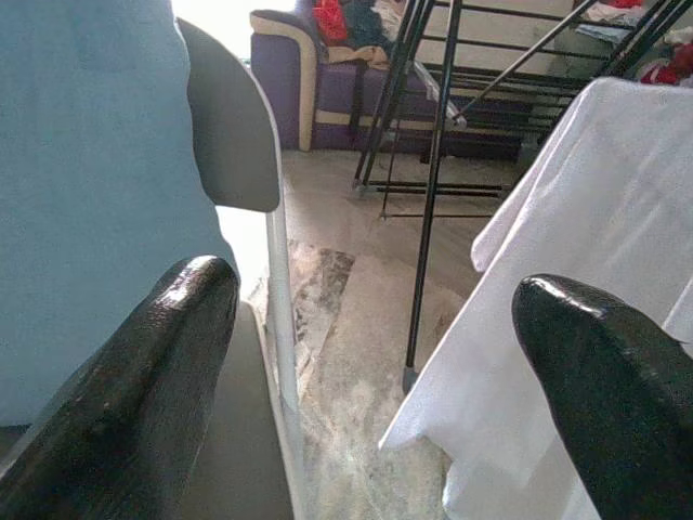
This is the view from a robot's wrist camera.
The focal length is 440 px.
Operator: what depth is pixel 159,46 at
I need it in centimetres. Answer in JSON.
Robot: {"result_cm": 34.7}
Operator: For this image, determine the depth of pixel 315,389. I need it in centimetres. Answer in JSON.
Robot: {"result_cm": 89.5}
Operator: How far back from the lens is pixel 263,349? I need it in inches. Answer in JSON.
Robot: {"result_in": 20.3}
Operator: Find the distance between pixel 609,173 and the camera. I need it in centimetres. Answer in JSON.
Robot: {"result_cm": 41.5}
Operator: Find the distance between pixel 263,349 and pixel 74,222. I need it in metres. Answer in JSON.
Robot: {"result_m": 0.248}
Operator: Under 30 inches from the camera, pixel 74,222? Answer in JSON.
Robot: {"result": true}
